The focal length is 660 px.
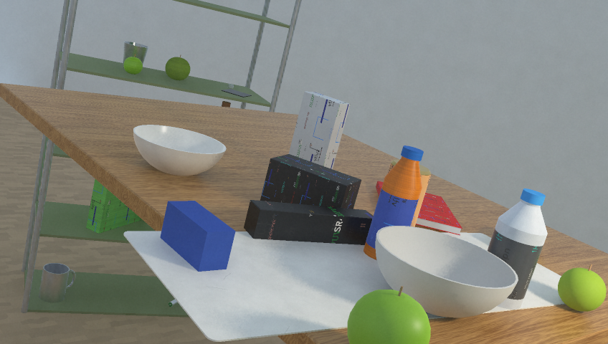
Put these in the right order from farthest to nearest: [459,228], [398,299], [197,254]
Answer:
[459,228]
[197,254]
[398,299]

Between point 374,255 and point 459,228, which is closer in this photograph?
point 374,255

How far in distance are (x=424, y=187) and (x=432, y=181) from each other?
1.799ft

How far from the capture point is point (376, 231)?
0.95 m

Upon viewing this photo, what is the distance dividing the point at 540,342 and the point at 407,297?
0.873 feet

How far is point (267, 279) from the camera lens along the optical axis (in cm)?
79.1

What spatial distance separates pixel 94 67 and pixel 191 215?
1461 millimetres

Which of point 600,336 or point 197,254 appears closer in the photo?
point 197,254

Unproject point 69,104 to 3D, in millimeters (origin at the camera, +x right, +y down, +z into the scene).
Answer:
(-496, -141, 1393)

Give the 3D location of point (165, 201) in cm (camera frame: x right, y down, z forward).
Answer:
(-20.4, 4.3, 97.2)

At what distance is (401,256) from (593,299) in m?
0.28

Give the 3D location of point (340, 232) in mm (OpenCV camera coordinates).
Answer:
(54, 89, 971)

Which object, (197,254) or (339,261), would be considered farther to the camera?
(339,261)

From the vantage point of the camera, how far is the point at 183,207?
0.81 m

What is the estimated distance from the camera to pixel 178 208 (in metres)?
0.80

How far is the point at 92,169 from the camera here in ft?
3.53

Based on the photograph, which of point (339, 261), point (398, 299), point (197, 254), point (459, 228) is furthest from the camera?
point (459, 228)

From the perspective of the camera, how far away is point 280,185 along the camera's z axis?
1054mm

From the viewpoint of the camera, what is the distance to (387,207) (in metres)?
0.93

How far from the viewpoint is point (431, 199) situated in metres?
1.33

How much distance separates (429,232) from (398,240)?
0.162 ft

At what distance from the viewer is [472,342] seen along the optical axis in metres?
0.77

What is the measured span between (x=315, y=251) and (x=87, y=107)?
725 mm
